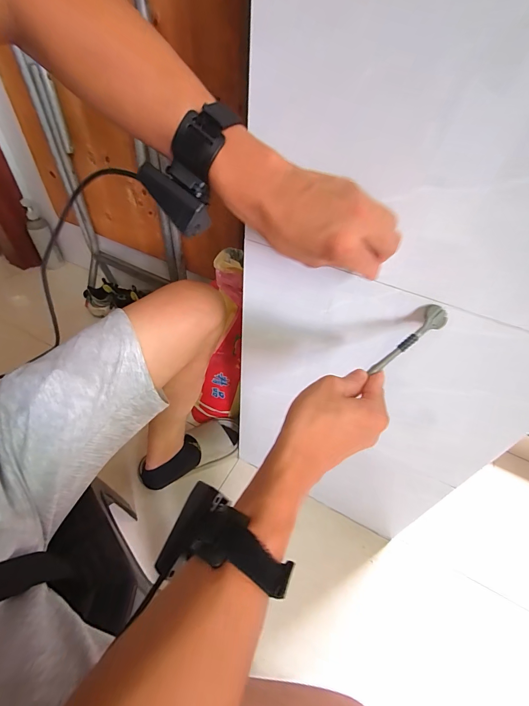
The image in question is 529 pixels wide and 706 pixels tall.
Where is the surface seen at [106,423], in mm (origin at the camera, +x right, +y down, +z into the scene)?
(-217, 97, 441)

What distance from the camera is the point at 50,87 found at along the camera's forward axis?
78.5cm

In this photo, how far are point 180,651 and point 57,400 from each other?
324mm

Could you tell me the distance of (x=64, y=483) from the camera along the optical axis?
409mm

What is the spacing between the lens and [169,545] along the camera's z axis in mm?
251

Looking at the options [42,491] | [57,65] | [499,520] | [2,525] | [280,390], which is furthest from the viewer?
[499,520]

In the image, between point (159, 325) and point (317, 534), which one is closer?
point (159, 325)

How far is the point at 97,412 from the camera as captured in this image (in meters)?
0.424

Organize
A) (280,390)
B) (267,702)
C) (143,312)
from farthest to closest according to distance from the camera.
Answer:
(280,390)
(143,312)
(267,702)

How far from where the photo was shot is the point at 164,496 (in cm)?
75.8

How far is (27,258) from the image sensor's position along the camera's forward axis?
4.438 feet

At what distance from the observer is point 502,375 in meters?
0.355

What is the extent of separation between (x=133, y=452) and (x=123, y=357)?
0.442 m

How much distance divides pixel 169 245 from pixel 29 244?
80.3cm

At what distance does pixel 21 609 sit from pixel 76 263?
1.365 meters

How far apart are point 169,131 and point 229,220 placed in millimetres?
479

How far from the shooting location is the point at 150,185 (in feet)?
0.950

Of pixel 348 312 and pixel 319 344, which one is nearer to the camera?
pixel 348 312

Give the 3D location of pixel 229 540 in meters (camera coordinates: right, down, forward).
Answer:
(-0.023, 0.123, 0.212)

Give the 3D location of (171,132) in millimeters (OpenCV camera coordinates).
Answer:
(-76, -179, 261)

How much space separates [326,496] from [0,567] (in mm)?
604

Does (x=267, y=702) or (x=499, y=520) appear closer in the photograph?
(x=267, y=702)

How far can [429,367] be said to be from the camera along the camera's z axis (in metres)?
0.396
